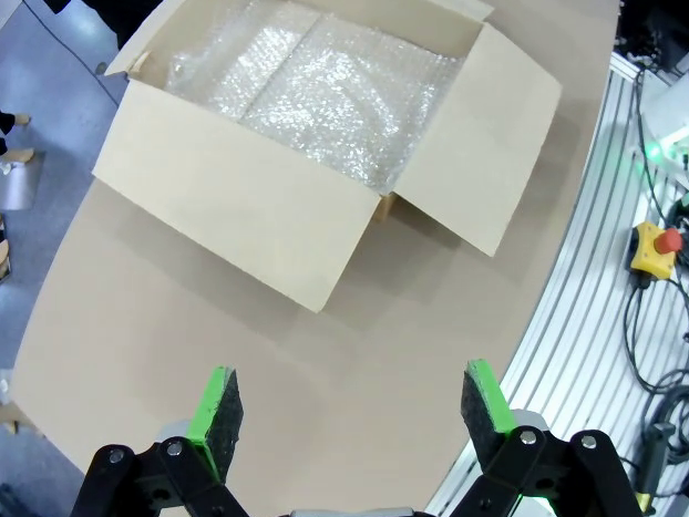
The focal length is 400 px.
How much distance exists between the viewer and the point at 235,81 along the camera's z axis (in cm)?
49.4

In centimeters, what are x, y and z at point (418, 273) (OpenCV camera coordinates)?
(8.4, 1.8, 45.1)

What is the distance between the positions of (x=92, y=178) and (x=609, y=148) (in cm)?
183.8

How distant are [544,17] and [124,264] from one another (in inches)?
28.68

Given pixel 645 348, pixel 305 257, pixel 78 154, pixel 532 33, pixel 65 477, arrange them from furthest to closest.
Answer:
pixel 78 154 > pixel 65 477 > pixel 645 348 > pixel 532 33 > pixel 305 257

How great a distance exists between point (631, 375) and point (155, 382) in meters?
0.736

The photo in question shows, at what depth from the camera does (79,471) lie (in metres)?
1.222

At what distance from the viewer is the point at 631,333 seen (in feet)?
1.842

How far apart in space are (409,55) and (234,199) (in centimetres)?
30.9

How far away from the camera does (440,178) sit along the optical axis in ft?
1.205

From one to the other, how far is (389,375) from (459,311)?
0.107m

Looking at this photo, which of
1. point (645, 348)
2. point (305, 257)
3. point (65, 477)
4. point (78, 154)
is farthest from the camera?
point (78, 154)

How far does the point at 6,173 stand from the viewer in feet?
4.640

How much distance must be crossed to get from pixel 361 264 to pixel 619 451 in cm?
56.2

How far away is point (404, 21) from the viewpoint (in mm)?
461

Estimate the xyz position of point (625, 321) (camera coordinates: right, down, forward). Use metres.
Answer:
(0.479, 0.106, 0.563)

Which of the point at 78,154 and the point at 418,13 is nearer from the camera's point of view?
the point at 418,13

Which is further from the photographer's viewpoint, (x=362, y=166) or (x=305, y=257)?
(x=362, y=166)

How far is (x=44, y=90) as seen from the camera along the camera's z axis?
1.637 metres

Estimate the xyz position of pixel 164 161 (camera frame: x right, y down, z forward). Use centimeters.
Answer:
(-19.6, -10.7, 40.0)

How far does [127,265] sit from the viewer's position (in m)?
0.466

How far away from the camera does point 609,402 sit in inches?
21.27

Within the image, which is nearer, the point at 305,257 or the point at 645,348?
the point at 305,257
